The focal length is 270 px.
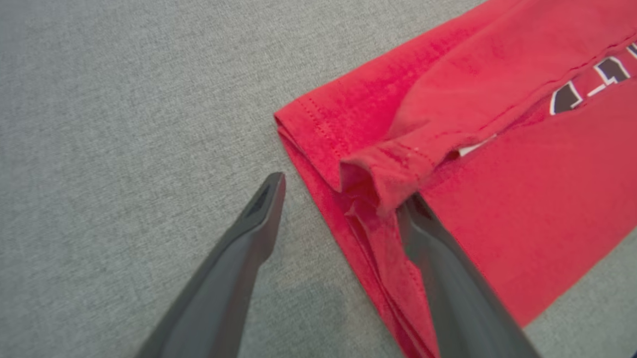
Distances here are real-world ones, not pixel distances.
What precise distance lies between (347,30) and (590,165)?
151mm

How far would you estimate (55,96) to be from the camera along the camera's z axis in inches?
5.25

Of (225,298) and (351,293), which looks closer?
(225,298)

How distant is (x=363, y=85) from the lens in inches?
5.00

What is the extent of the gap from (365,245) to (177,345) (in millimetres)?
77

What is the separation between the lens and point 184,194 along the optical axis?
120 millimetres

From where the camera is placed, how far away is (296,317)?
0.11 m

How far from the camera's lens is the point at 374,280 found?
11.3 cm

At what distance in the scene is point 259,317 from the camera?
10.9cm

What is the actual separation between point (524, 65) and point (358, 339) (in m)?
0.16

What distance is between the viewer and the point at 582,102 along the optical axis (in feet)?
0.45

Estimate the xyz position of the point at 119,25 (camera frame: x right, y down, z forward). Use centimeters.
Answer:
(-11.4, -8.8, 14.9)

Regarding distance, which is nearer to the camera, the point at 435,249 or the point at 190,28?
the point at 435,249

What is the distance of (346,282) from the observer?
0.11 metres

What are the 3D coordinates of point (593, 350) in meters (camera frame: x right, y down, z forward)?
(0.132, 0.084, 0.117)

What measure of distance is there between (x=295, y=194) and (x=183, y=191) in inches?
1.95

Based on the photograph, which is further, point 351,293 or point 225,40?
point 225,40

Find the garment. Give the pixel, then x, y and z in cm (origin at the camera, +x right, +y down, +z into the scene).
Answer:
[527, 199], at (10.1, 1.0, 12.3)
